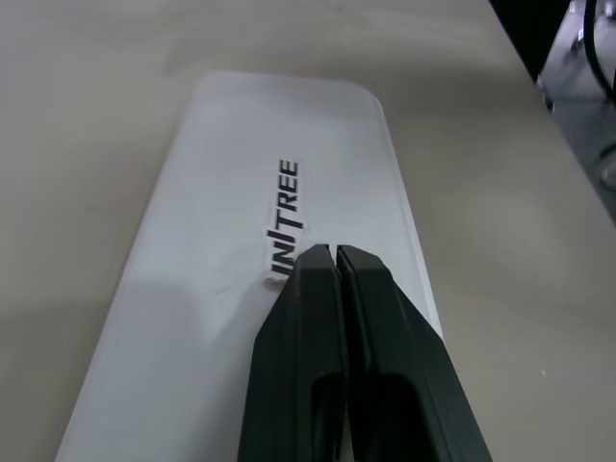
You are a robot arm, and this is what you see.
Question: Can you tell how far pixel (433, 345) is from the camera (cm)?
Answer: 6.5 centimeters

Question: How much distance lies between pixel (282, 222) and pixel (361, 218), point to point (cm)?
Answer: 2.6 centimeters

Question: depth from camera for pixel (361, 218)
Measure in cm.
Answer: 12.3 centimeters

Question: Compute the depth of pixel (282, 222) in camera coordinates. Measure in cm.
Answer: 11.8 centimeters

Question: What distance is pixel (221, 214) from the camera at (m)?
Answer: 0.118 meters

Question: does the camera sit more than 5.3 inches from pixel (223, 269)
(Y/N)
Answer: N

